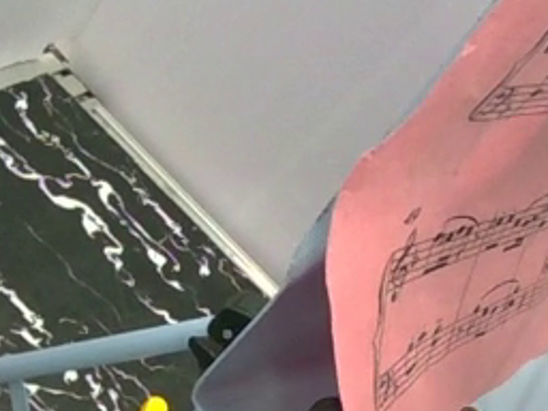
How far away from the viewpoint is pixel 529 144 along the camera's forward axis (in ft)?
0.473

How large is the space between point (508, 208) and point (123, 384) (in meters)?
0.595

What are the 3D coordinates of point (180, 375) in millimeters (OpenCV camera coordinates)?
(-73, 138, 756)

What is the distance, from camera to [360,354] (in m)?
0.134

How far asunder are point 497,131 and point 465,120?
1.1 cm

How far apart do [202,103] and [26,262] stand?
0.829 feet

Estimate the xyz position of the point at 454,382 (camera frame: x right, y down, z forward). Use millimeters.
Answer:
(36, 35, 179)

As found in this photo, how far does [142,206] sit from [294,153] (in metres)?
0.148

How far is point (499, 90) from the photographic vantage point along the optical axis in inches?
4.91

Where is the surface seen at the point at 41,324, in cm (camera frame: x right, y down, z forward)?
(-16.9, 8.9, 71.0)

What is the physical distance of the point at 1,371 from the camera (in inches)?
19.02

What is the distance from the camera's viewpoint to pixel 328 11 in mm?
823

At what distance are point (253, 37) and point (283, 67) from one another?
3.8cm

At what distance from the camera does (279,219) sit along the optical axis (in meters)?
0.919

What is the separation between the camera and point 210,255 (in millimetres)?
869

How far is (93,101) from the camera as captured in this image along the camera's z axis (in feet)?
3.087

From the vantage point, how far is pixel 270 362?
5.95 inches

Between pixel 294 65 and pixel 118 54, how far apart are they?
0.607 feet
